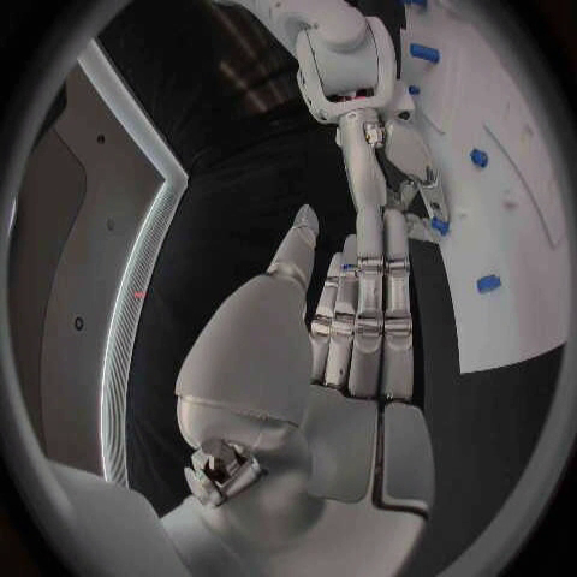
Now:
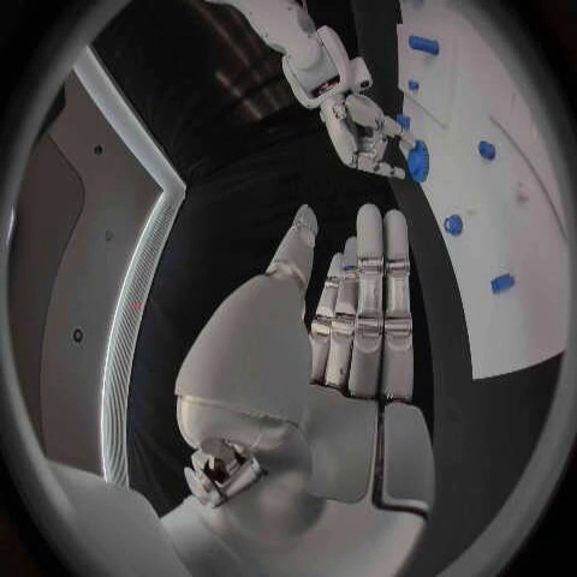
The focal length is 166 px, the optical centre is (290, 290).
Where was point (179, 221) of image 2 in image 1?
[180, 211]
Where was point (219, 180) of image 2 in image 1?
[221, 171]
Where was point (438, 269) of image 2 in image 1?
[429, 269]
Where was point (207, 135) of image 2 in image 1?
[210, 126]
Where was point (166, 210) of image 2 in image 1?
[168, 200]
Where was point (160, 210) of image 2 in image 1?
[161, 200]
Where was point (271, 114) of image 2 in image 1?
[274, 107]
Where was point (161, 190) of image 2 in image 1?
[163, 179]
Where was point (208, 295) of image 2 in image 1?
[209, 284]
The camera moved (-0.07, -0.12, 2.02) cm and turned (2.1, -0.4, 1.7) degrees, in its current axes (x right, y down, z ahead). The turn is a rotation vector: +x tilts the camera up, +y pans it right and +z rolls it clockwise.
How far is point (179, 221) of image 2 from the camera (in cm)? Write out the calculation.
Match in image 1: (180, 211)
Lens distortion: too large to triangulate
Depth by eye ≈ 119.5 cm
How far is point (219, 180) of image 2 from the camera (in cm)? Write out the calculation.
Match in image 1: (221, 171)
Lens distortion: too large to triangulate
Depth by eye ≈ 124.3 cm
